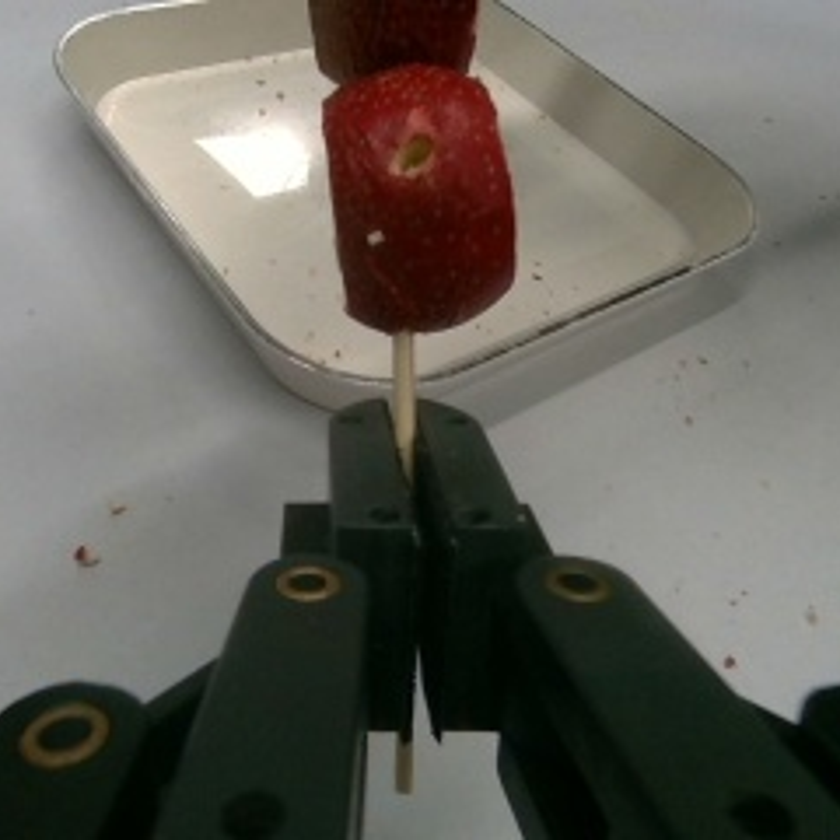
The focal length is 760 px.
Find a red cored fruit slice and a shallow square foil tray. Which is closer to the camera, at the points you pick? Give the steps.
Red cored fruit slice: pixel (418, 169), depth: about 8.0 cm
Shallow square foil tray: pixel (197, 85), depth: about 22.4 cm
Depths: 8.0 < 22.4
Closer: red cored fruit slice
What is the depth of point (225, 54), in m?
0.232
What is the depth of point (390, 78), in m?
0.082
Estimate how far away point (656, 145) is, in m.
0.220
